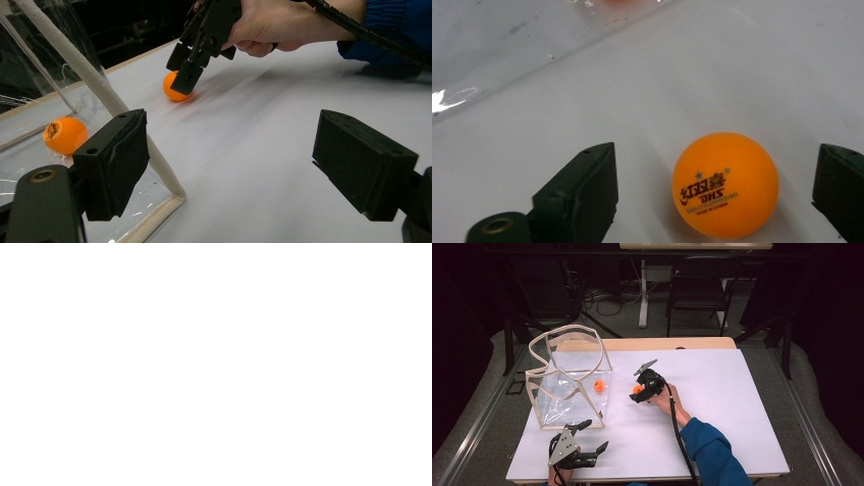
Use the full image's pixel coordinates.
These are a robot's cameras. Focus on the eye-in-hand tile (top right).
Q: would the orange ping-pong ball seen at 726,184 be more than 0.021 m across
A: yep
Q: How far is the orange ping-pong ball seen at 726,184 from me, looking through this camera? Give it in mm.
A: 88 mm
